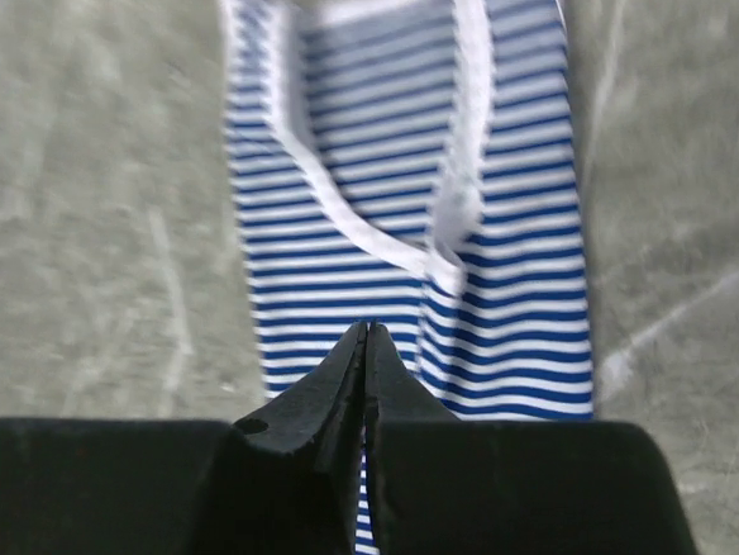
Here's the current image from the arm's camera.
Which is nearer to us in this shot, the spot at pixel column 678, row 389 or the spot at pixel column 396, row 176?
the spot at pixel column 678, row 389

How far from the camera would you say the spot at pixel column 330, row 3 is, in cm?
25 centimetres

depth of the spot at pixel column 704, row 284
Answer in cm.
20 centimetres

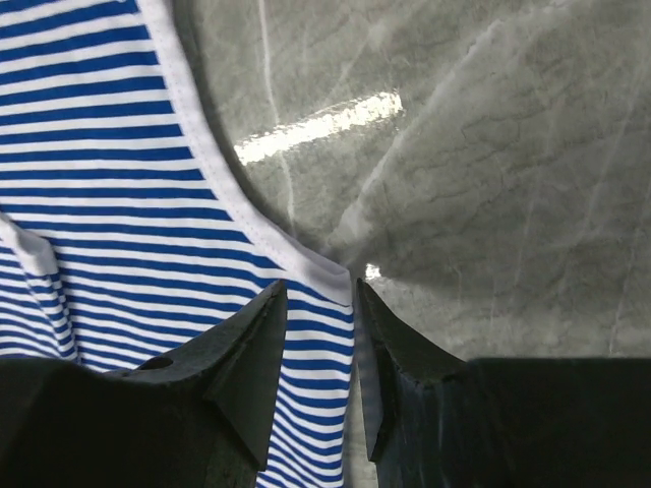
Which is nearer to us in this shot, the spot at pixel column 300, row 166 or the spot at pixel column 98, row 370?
the spot at pixel column 300, row 166

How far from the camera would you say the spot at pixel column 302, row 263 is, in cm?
16 centimetres

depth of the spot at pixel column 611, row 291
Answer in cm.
13 centimetres

